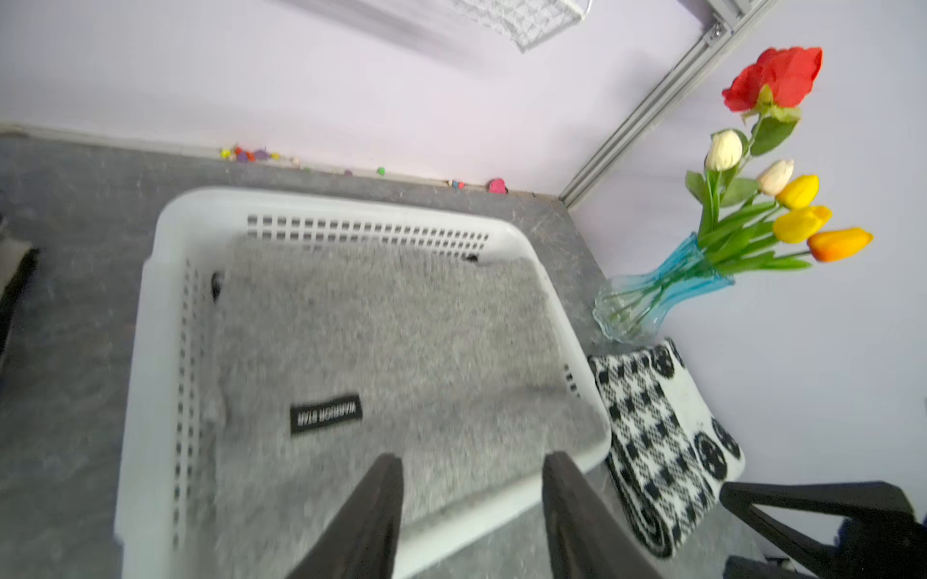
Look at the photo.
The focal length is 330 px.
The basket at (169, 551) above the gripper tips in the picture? no
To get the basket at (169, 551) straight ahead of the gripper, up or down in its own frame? down
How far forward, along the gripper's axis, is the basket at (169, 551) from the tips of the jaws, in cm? 2.1 centimetres
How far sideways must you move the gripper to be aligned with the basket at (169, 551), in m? left: 0.139 metres
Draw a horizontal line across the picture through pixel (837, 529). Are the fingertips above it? yes
